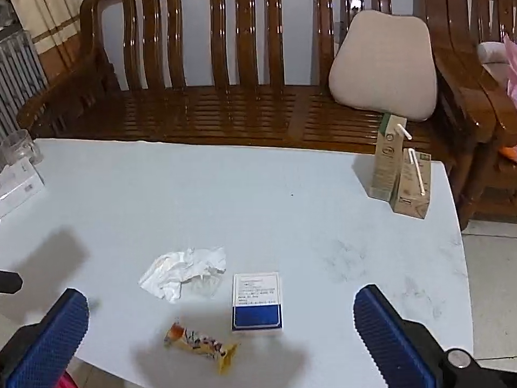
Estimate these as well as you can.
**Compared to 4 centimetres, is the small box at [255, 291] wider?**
yes

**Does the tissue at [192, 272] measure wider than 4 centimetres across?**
yes

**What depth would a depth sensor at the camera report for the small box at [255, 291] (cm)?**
39.8 centimetres

